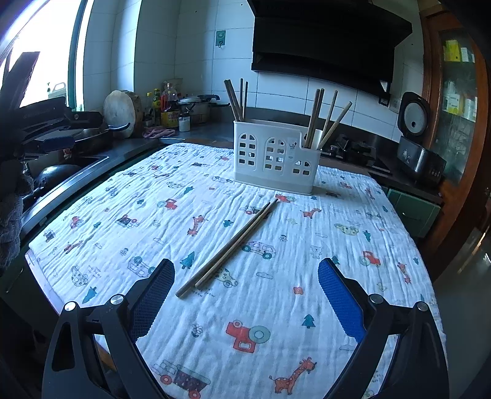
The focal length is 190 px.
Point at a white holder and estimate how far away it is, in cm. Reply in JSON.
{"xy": [272, 160], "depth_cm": 39.5}
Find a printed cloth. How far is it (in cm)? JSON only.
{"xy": [171, 233], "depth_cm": 28.9}
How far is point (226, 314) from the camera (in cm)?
18.6
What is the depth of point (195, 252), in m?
0.263
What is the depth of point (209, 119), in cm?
117.8
